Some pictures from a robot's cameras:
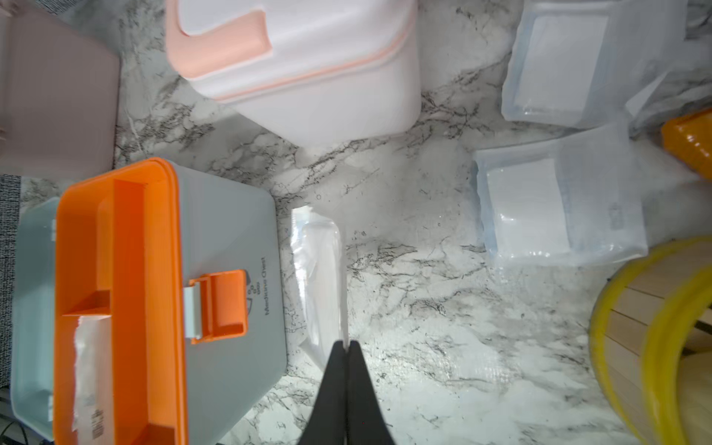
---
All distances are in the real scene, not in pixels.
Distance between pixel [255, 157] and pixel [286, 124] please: 4.8 inches
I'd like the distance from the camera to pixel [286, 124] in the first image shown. 8.8 inches
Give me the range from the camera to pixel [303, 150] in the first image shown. 11.8 inches
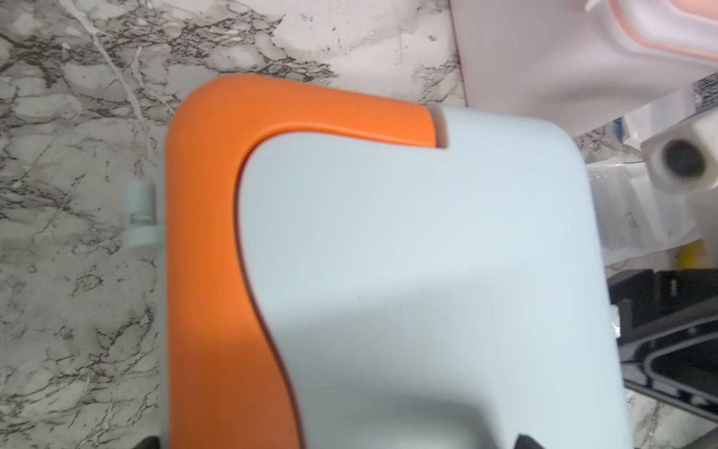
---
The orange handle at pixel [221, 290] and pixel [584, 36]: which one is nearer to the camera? The orange handle at pixel [221, 290]
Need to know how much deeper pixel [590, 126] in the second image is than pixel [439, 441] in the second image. 10.6 inches
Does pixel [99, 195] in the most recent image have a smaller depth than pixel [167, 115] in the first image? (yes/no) Yes
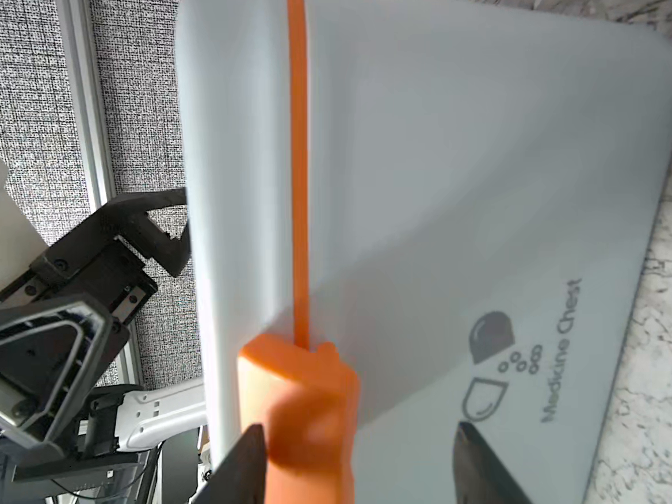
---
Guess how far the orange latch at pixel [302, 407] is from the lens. 3.6 inches
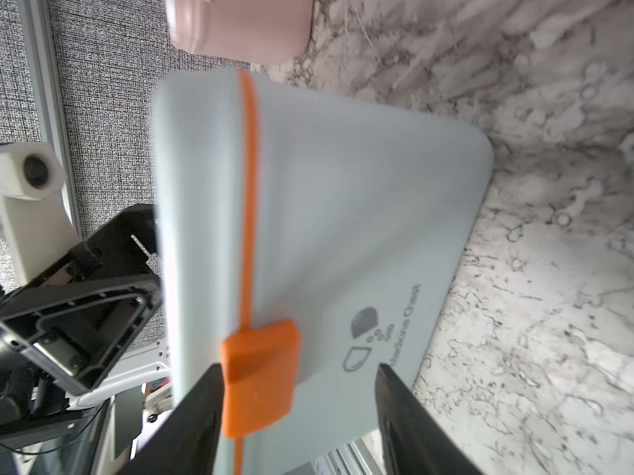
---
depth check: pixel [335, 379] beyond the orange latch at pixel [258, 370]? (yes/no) Yes
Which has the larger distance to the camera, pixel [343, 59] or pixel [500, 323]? Pixel [343, 59]
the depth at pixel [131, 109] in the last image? 21.8 inches
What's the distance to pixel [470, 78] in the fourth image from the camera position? 5.8 inches
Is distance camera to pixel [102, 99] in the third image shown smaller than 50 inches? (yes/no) Yes
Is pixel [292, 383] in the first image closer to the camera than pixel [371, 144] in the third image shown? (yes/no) No
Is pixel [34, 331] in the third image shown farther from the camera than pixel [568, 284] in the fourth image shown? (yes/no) Yes
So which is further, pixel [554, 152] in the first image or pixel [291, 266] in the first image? Pixel [291, 266] in the first image
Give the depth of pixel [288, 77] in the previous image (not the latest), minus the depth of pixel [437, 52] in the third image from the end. -10.0 inches
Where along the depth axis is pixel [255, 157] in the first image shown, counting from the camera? 12.8 inches
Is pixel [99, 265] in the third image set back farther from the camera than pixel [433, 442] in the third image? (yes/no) Yes
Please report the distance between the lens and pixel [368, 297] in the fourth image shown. 5.0 inches
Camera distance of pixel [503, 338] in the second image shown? 4.1 inches
